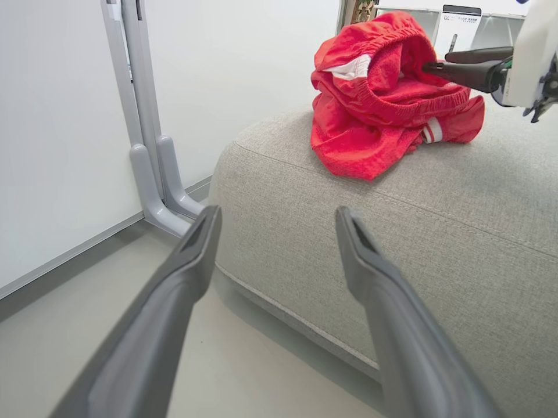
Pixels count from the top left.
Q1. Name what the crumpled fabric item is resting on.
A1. A grey upholstered surface

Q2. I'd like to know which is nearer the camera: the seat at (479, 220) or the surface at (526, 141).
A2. The seat at (479, 220) is closest.

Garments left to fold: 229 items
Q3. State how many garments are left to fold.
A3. There are 229 items left to fold.

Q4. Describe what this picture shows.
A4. A gripper's two grey fingers point toward a grey upholstered seat with a crumpled red garment on top, while another dark gripper touches the garment from the right and white panels stand on the left.

